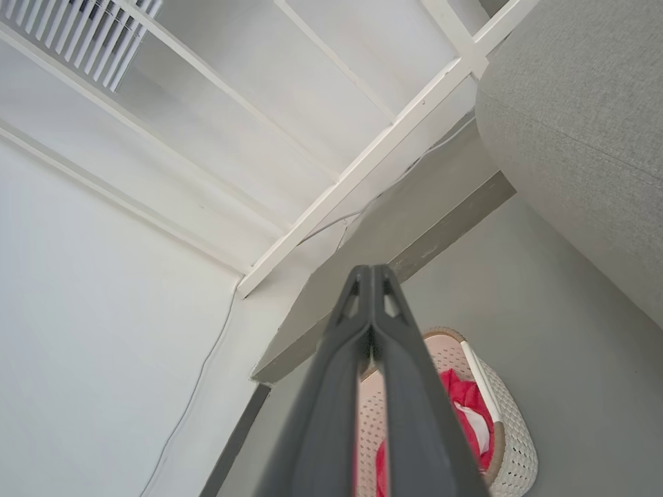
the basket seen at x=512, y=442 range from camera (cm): 34.0
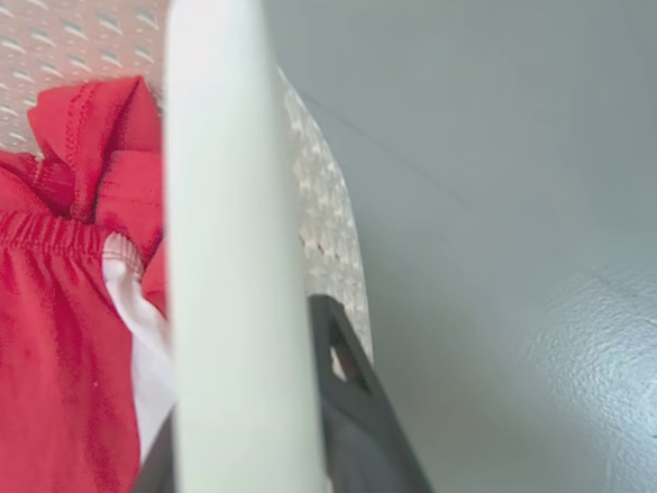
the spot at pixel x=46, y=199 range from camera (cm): 15.6
